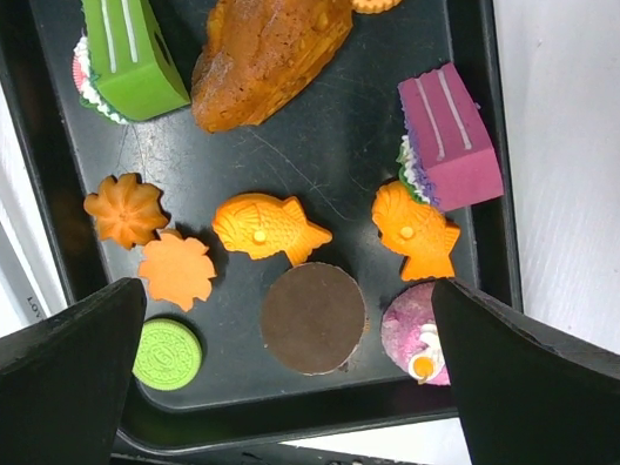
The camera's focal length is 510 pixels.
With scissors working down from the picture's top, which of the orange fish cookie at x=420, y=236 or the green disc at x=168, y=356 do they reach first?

the orange fish cookie

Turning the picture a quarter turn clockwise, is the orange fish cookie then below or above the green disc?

below

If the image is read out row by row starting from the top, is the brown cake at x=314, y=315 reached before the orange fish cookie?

no

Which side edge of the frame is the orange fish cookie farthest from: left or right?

left

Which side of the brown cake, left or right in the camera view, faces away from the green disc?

right

